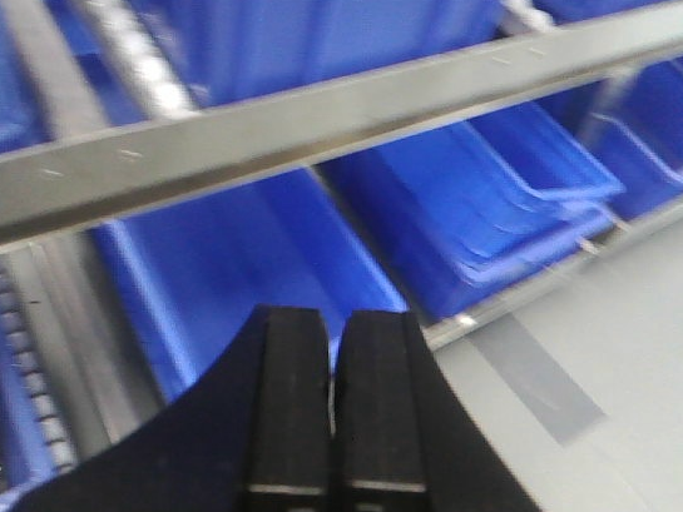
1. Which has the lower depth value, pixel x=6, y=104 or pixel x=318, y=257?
pixel x=6, y=104
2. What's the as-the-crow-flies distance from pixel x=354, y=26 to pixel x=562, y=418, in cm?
about 92.8 cm
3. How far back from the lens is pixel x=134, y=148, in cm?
about 46.7 cm
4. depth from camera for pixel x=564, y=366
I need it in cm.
about 127.7 cm
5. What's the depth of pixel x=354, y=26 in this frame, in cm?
about 51.9 cm
